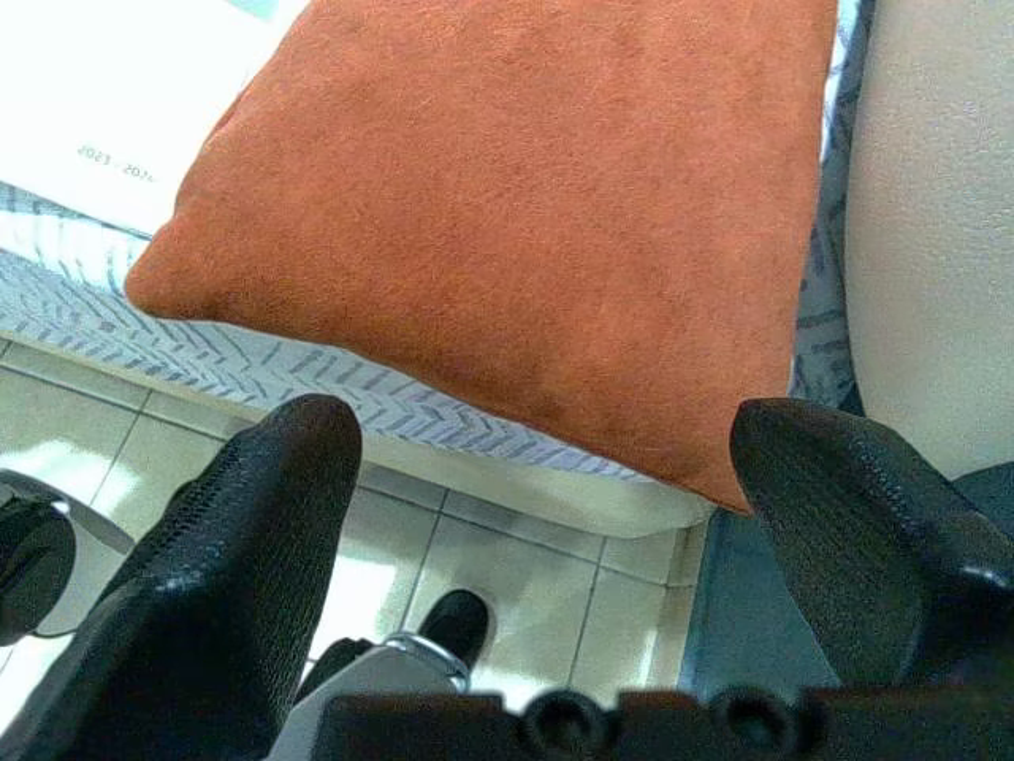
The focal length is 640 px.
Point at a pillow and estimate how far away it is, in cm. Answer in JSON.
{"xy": [536, 205], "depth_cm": 19.6}
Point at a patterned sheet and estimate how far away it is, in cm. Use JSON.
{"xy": [65, 262], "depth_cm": 33.8}
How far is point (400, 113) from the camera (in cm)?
20.2
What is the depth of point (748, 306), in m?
0.210
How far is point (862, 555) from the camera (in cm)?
6.9
